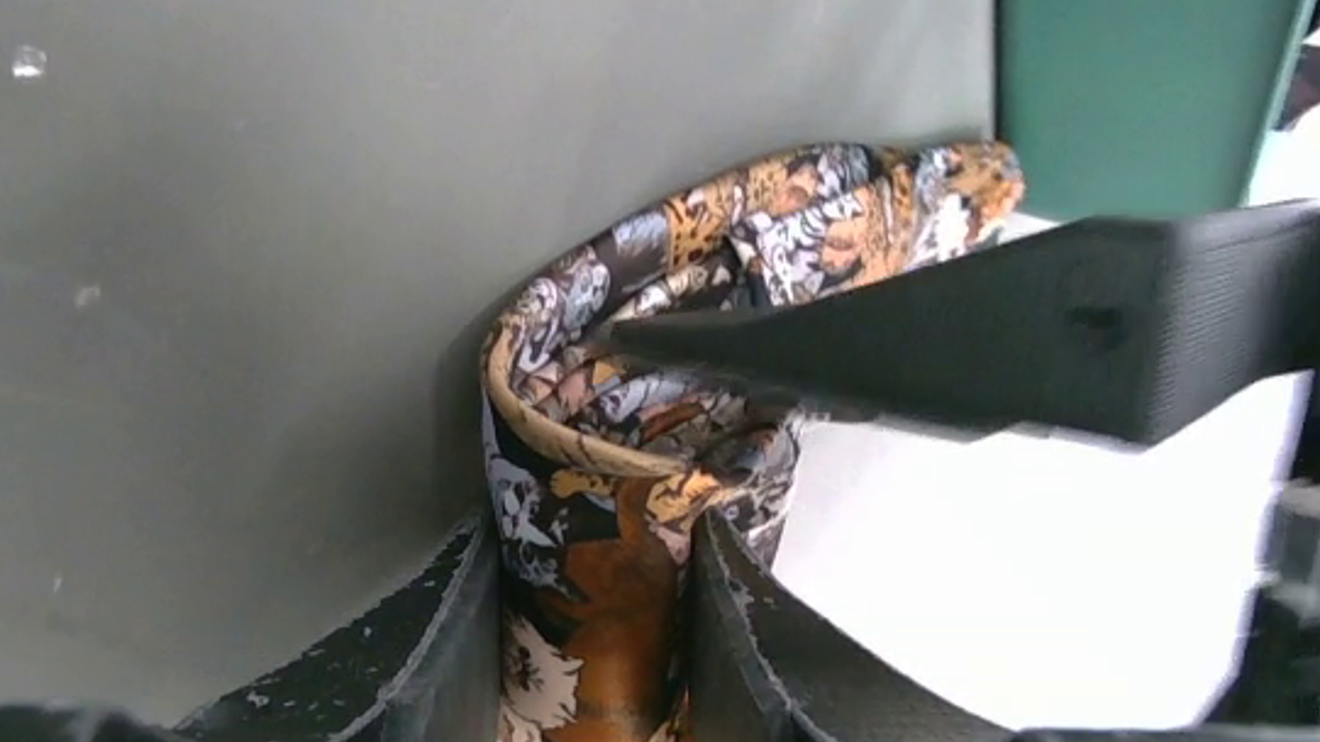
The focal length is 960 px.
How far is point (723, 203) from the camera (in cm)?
17.7
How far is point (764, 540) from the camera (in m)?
0.152
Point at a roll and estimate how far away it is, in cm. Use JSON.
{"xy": [616, 652], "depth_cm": 12.4}
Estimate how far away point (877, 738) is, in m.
0.067
